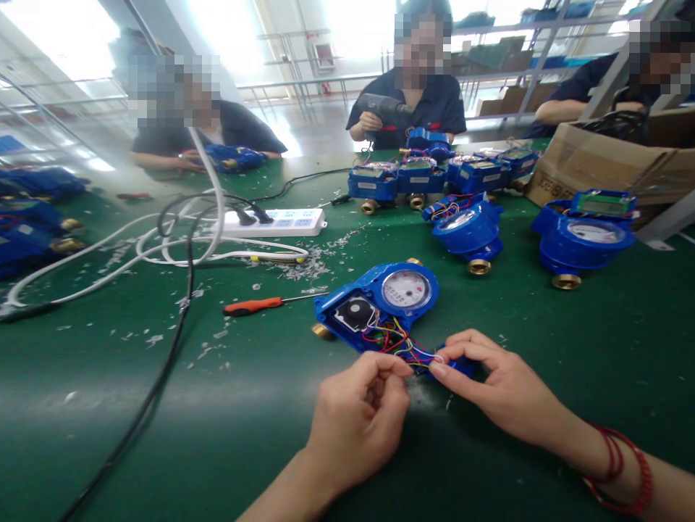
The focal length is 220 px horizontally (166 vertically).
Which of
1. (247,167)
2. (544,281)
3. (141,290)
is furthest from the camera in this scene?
(247,167)

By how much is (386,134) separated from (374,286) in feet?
3.653

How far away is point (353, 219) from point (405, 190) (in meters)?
0.149

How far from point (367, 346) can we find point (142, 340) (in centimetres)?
34.5

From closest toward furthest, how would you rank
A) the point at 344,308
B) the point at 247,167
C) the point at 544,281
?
the point at 344,308, the point at 544,281, the point at 247,167

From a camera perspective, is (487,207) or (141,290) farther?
(141,290)

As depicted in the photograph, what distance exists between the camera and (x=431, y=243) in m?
0.427

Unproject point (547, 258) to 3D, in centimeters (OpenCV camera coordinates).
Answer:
(31.4, -0.6, 31.0)

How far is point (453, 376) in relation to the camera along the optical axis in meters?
0.177

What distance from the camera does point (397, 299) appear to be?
0.264 metres

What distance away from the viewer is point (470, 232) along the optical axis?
0.989 feet

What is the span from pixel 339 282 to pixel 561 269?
13.94 inches

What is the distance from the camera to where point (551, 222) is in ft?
0.978

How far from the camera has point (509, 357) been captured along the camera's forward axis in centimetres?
17.2

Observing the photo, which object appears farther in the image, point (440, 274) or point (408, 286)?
point (440, 274)

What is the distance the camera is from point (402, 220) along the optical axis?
50.7cm

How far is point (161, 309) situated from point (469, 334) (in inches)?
18.71

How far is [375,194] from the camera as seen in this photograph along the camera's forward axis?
497mm

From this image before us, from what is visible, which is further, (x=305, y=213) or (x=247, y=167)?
(x=247, y=167)

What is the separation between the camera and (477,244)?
312 millimetres

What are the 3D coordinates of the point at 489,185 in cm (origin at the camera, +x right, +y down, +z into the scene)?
(31.0, -22.0, 44.7)

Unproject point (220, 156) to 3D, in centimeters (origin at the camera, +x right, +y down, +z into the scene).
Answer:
(-43.0, -47.7, 83.7)

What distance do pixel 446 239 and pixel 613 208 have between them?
0.245 meters
